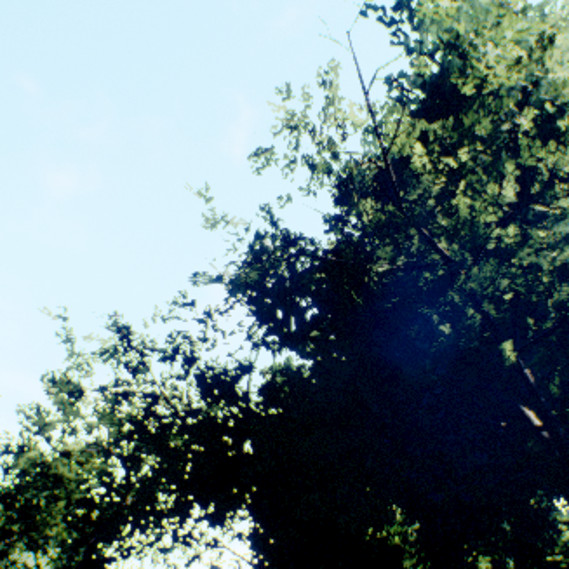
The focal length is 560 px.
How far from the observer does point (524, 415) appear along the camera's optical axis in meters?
16.1

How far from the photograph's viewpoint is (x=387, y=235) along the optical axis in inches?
613

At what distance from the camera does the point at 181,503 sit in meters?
22.5

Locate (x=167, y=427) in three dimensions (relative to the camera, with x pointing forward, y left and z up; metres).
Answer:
(21.55, 4.27, -5.49)

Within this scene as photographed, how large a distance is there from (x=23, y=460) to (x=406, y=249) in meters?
23.8

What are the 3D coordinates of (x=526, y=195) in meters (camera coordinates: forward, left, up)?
(21.50, -9.79, 3.50)

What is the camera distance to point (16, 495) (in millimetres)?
32685

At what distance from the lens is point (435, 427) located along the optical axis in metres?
27.4

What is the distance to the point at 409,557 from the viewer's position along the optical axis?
170 feet

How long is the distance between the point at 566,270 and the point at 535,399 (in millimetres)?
3611

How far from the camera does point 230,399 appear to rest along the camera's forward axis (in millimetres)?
19710

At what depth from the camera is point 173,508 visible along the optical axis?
80.3 ft

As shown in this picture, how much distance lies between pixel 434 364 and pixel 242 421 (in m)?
7.24

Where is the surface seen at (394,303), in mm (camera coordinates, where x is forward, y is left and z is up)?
(16901, -3473, -644)

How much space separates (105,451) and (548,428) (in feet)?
54.7

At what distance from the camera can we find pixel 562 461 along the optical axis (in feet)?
47.1
